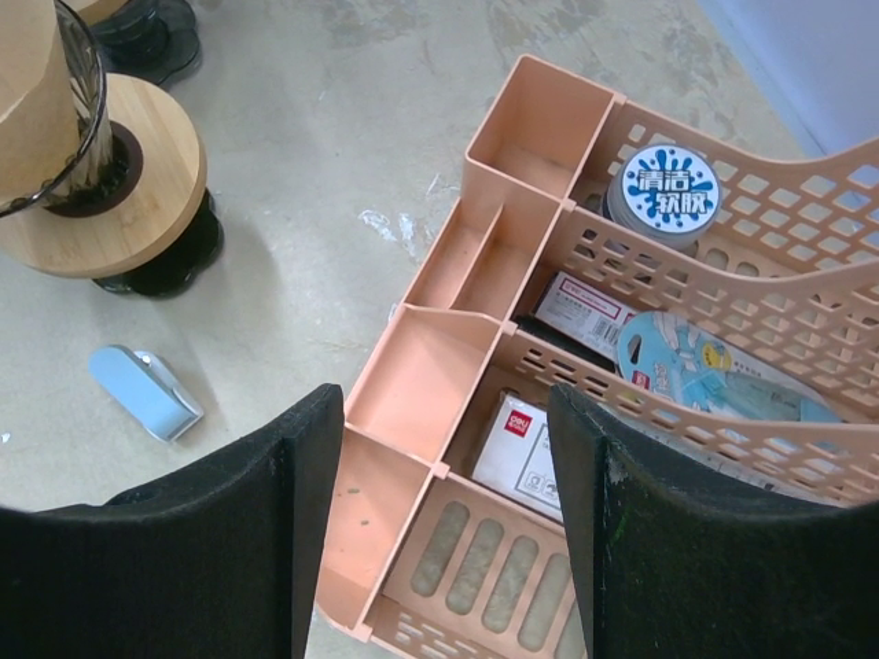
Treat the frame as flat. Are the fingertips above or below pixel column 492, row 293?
Below
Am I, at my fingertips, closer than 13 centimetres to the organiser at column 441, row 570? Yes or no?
No
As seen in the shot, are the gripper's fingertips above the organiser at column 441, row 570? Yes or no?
Yes
